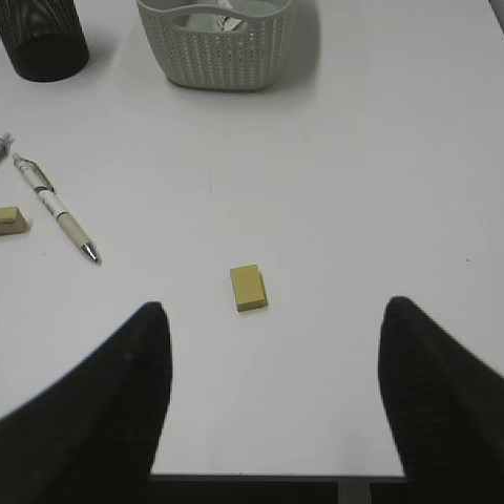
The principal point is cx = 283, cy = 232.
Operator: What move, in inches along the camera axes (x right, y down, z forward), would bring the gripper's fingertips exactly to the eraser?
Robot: (-1.0, 0.6, 10.0)
